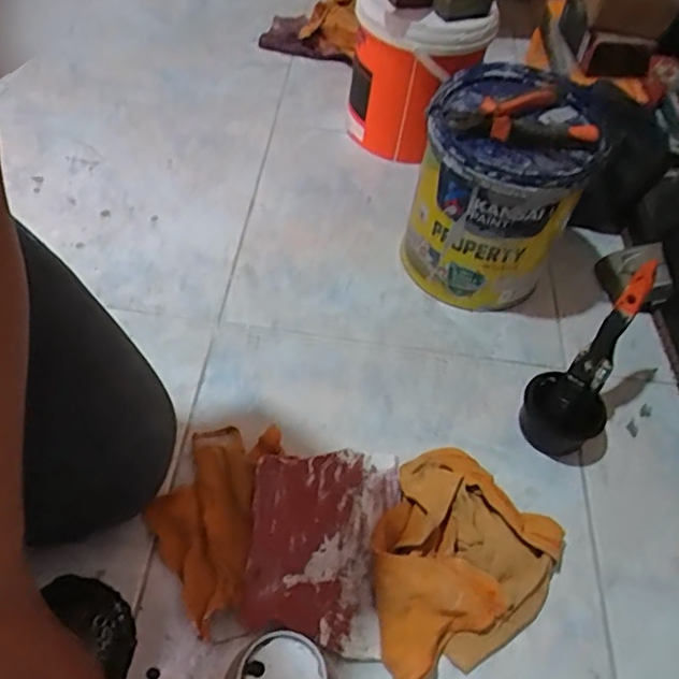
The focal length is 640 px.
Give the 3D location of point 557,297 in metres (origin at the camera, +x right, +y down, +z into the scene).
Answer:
(0.270, -0.053, 0.798)

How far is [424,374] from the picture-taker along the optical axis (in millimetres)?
700

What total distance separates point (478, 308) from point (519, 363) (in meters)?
0.08

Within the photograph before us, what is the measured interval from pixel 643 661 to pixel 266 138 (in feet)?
2.64

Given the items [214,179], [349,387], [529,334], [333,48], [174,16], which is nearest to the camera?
[349,387]

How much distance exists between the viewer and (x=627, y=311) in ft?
2.00

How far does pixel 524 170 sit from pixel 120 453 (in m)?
0.45

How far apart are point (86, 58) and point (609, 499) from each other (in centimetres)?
101.2

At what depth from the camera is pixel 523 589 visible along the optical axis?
0.54 m

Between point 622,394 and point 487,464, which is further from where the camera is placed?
point 622,394

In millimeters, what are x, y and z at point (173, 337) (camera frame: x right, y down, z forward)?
(-181, -2, 703)

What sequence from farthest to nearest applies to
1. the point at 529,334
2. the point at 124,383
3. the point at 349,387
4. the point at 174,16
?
the point at 174,16 → the point at 529,334 → the point at 349,387 → the point at 124,383

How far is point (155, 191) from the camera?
0.86 metres

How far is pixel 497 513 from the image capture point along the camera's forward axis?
570mm

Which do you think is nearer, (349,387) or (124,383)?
(124,383)

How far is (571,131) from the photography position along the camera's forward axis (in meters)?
0.64

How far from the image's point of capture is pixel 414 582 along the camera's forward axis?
0.51m

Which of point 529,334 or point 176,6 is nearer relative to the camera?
point 529,334

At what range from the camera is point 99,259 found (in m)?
0.75

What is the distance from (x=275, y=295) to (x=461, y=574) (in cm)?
39.1

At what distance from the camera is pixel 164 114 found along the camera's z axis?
38.45 inches

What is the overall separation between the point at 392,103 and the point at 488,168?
0.951 ft

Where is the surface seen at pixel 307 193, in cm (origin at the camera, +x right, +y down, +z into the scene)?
(-4.4, -20.1, 88.6)
